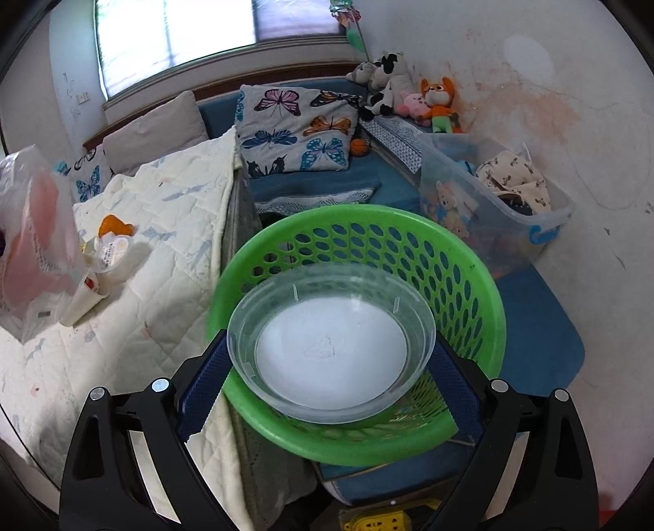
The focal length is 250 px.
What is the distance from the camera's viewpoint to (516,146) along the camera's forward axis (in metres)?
0.566

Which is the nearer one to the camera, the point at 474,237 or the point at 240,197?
the point at 240,197

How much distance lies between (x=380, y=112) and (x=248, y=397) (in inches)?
46.87

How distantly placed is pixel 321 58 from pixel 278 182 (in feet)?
4.319

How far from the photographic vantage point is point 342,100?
102.5cm

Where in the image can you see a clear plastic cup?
(331, 343)

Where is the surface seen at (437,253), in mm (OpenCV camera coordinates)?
(126, -12, 273)

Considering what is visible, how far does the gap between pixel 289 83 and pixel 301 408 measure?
1.388 m

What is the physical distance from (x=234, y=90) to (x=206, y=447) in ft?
5.279

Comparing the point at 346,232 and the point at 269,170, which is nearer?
the point at 346,232

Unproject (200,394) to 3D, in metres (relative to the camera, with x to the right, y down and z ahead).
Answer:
(-0.047, 0.048, 0.074)

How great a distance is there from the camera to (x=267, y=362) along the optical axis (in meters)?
0.113

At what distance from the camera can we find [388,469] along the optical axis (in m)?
0.294

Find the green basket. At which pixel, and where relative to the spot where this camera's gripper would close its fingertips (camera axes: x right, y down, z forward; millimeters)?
(470, 294), offset (147, -4, 104)

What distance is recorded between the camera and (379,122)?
103.0 cm

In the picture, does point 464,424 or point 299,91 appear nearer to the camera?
point 464,424

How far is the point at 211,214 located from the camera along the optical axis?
32.3cm

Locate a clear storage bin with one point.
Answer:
(491, 196)

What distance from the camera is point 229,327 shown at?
0.112 metres

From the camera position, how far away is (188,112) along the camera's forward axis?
2.933 ft
